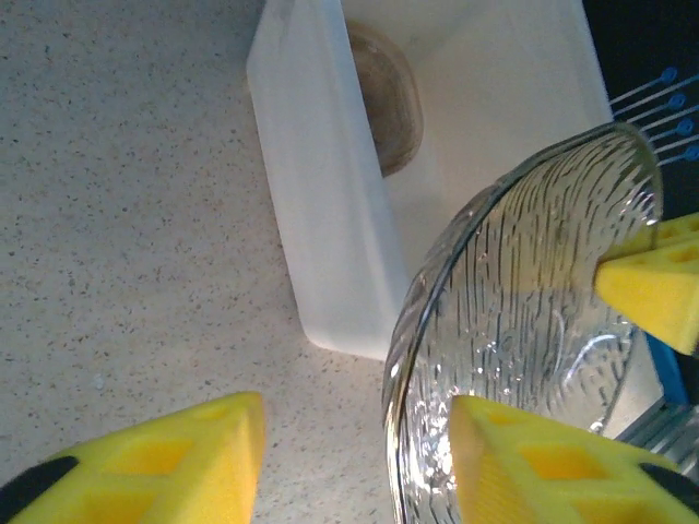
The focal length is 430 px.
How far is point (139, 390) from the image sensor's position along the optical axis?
298mm

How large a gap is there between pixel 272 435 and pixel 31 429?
0.526ft

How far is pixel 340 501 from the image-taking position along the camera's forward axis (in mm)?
354

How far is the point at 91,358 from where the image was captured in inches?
11.32

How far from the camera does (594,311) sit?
0.178 metres

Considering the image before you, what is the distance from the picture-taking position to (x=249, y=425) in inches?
3.26

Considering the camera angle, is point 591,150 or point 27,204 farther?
point 27,204

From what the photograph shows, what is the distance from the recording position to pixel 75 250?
293mm

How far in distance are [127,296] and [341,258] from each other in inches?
6.52

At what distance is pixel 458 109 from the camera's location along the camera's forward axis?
0.467 meters

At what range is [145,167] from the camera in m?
0.323

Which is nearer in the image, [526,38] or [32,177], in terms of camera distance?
[32,177]

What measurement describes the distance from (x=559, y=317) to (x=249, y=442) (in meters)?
0.140

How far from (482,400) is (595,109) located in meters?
0.368

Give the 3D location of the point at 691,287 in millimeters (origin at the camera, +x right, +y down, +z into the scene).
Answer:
(117, 9, 144)

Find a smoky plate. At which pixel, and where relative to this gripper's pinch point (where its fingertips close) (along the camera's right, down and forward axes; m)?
[388,104], offset (0.038, -0.192, 0.333)

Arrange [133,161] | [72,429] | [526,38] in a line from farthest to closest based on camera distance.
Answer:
[526,38]
[133,161]
[72,429]

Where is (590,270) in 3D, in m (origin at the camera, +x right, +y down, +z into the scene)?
(0.099, 0.004, 0.173)
